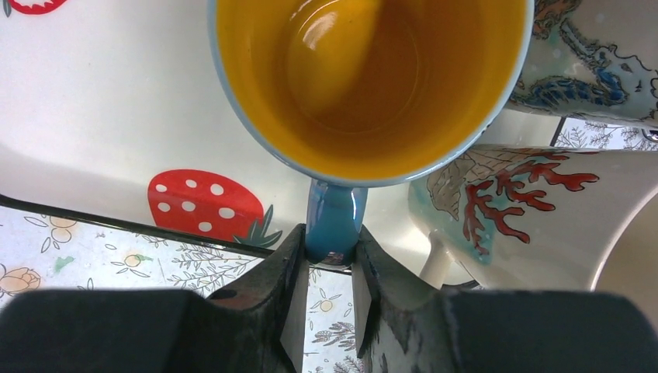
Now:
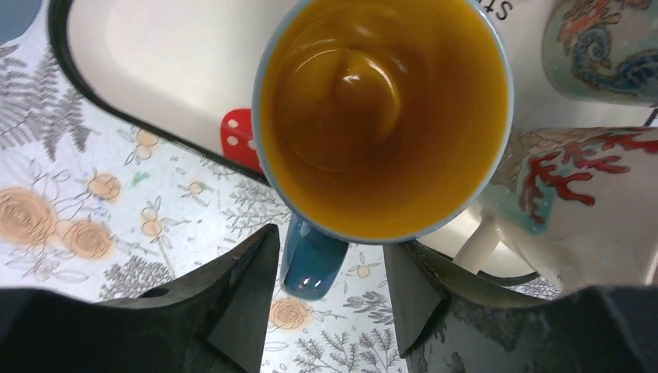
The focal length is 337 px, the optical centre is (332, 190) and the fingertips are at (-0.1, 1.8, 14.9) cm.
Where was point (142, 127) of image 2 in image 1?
[53, 214]
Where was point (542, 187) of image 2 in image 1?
[482, 219]
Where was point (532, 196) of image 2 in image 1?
[474, 227]
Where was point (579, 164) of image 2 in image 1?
[511, 197]
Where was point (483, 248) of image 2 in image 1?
[440, 269]
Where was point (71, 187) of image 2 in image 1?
out of view
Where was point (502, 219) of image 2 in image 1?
[450, 244]
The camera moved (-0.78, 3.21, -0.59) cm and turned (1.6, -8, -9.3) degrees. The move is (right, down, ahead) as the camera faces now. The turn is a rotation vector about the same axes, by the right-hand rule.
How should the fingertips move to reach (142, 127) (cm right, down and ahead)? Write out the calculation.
In image 1: (53, 214)
Lens distortion: small
Without the rotation = (53, 214) rotated by (-1.6, 8, 9.3) degrees = (123, 183)
Shift in y = 183 - 127 = 56 px
Pixels from centre = 183 - 190 = -7 px
Depth = (focal length * move down - pixels from centre * move ahead) / shift = (337 * 3.21 - (-7) * (-0.59)) / 56 = (1081.77 - 4.13) / 56 = 1077.64 / 56 = 19.2 cm
Right of the camera = (x - centre x) * depth / focal length = (142 - 332) * 19.2 / 337 = -10.8 cm
Down from the camera = (y - centre y) * depth / focal length = (127 - 190) * 19.2 / 337 = -3.6 cm
Offset = (right, down, depth) - fingertips = (-10.8, -3.6, 19.2) - (-0.1, 1.8, 14.9) = (-10.7, -5.4, 4.3) cm
Between the fingers? no
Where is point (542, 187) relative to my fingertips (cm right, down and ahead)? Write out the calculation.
In image 1: (482, 219)
Lens distortion: small
Without the rotation = (482, 219) rotated by (-1.6, 8, 9.3) degrees = (535, 261)
Shift in y = 261 - 187 = 74 px
Pixels from centre = 261 - 190 = 71 px
Depth = (focal length * move down - pixels from centre * move ahead) / shift = (337 * 3.21 - 71 * (-0.59)) / 74 = (1081.77 - (-41.89)) / 74 = 1123.66 / 74 = 15.2 cm
Right of the camera = (x - centre x) * depth / focal length = (542 - 332) * 15.2 / 337 = 9.5 cm
Down from the camera = (y - centre y) * depth / focal length = (187 - 190) * 15.2 / 337 = -0.1 cm
Offset = (right, down, depth) - fingertips = (9.5, -0.1, 15.2) - (-0.1, 1.8, 14.9) = (9.6, -1.9, 0.3) cm
Between the fingers? no
